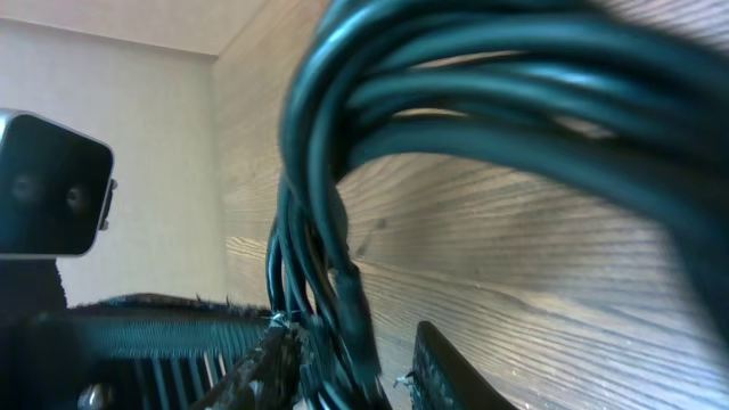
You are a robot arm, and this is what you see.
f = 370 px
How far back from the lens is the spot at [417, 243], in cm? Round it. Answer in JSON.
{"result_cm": 34}
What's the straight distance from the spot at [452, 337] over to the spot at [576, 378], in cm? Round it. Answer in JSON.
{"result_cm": 10}
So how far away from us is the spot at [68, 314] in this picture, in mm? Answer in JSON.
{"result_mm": 96}
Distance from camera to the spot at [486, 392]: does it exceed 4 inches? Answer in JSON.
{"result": false}
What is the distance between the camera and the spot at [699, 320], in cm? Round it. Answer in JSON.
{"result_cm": 18}
